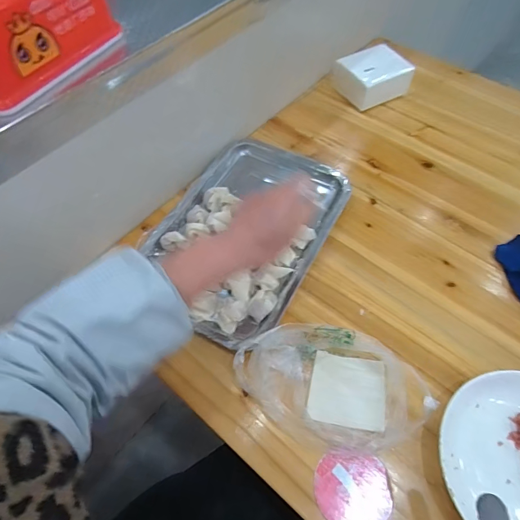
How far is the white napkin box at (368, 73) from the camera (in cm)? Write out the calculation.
Endpoints: (336, 91), (409, 61)
True span: about 13.6 cm
Span in the image = sqrt((409 - 336)^2 + (91 - 61)^2) = 79 px
Focal length: about 380 px
Depth = focal length * true span / span in the image = 380 * 13.6 / 79 = 65.4 cm
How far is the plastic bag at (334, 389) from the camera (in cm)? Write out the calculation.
Endpoints: (259, 335), (401, 442)
True span: about 19.0 cm
Span in the image = sqrt((401 - 259)^2 + (442 - 335)^2) = 178 px
Depth = focal length * true span / span in the image = 380 * 19.0 / 178 = 40.6 cm
